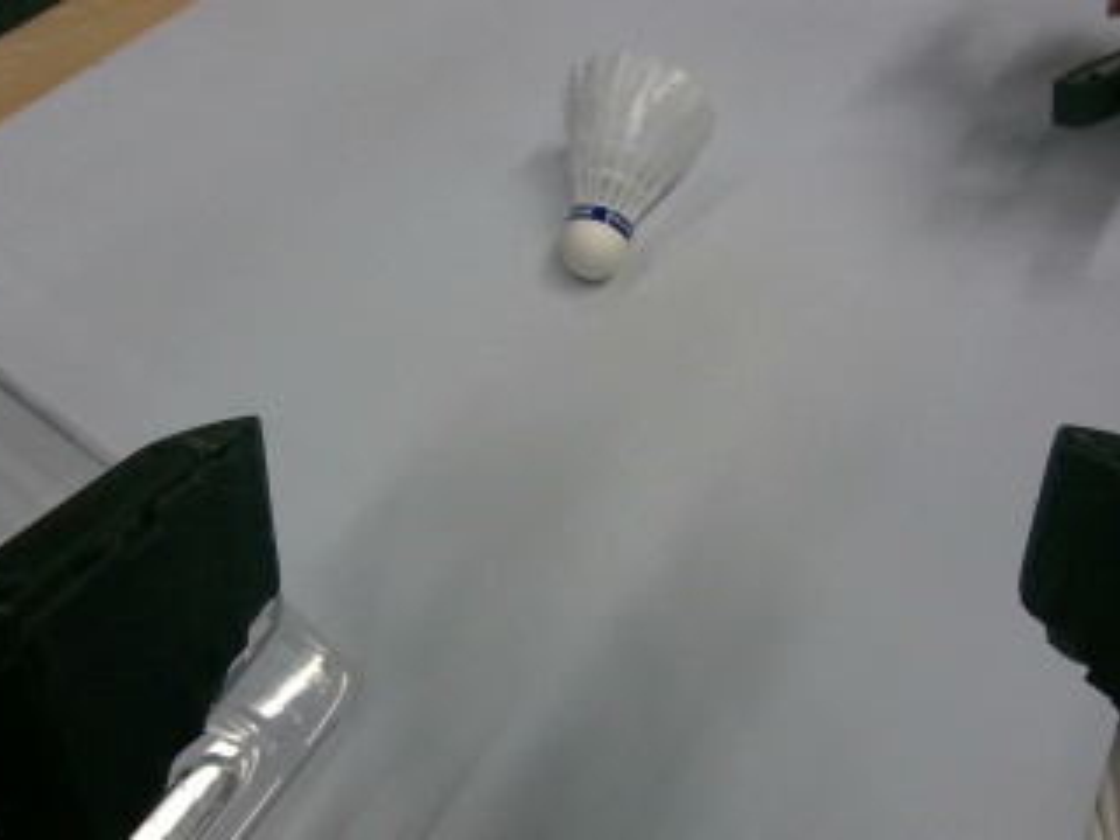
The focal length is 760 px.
Does the shuttlecock surpass 9 centimeters in width?
A) Yes
B) No
B

